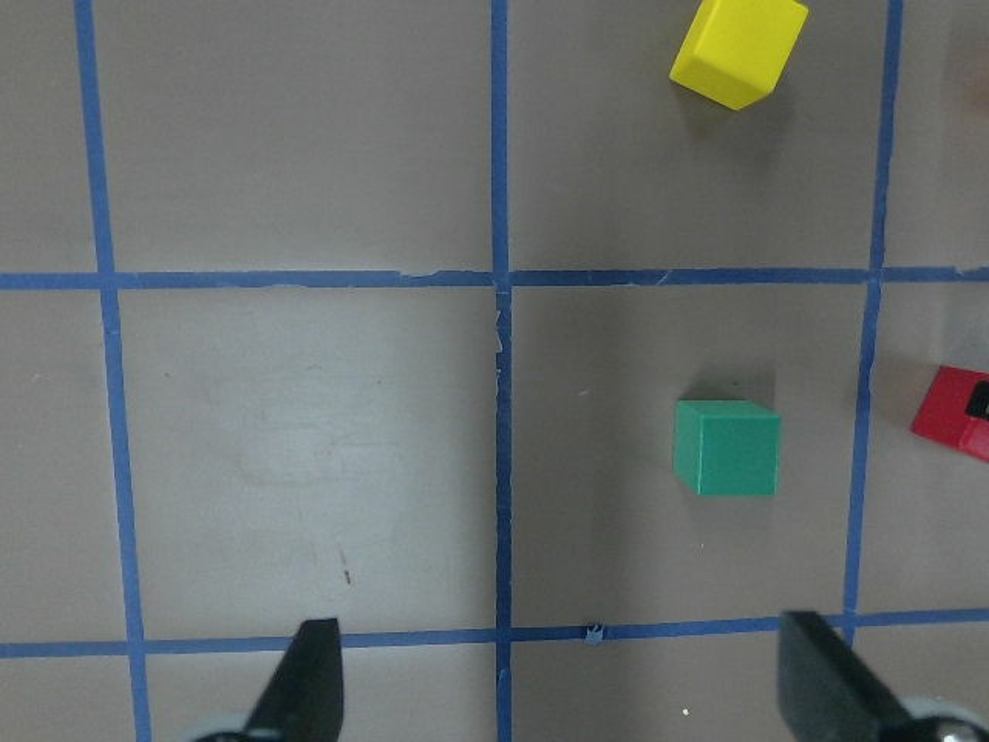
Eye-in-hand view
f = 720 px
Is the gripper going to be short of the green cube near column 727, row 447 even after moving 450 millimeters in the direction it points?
no
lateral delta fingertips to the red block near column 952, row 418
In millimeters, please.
right by 269 millimeters
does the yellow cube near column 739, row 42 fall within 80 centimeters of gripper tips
yes
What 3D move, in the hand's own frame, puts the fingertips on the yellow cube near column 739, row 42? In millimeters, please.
right by 116 millimeters, up by 210 millimeters, forward by 254 millimeters
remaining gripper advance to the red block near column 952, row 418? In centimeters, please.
about 29.0 centimeters
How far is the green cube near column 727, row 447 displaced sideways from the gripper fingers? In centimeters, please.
right by 12.0 centimeters
